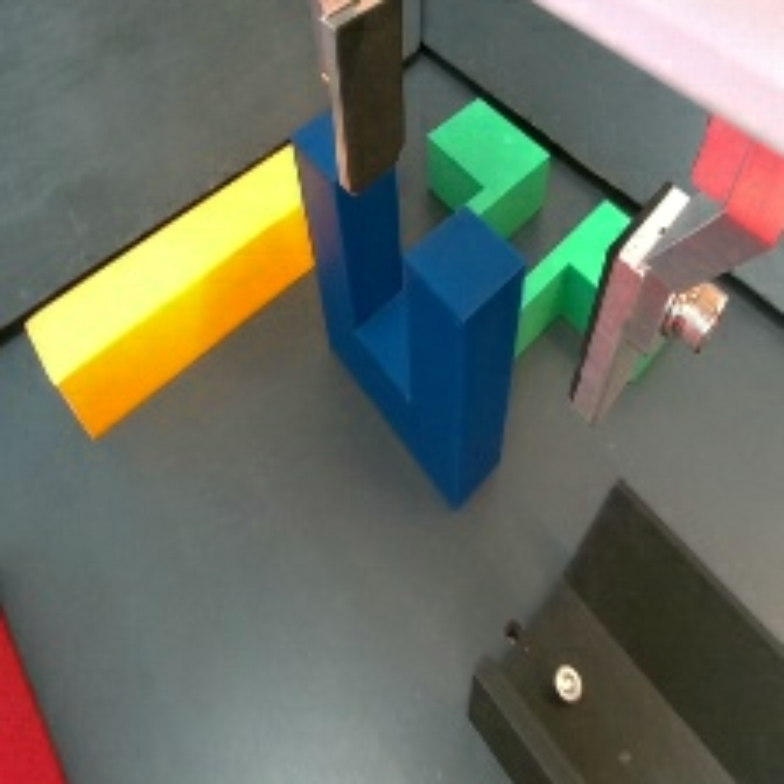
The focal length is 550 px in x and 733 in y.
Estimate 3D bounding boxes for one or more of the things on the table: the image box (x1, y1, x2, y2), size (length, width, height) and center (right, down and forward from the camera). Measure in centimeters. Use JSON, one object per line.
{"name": "blue U-shaped block", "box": [294, 116, 525, 508], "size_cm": [9.9, 3.3, 9.9], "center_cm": [0.6, -2.5, 23.7]}

